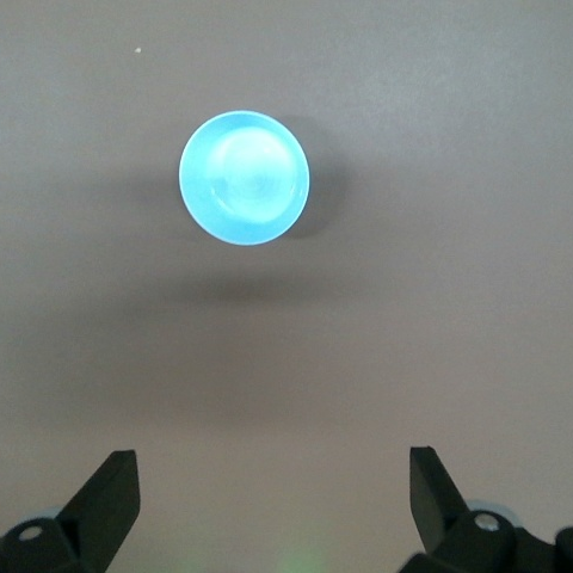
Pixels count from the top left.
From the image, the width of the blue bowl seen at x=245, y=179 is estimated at 0.122 metres.
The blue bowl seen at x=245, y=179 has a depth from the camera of 0.465 metres.
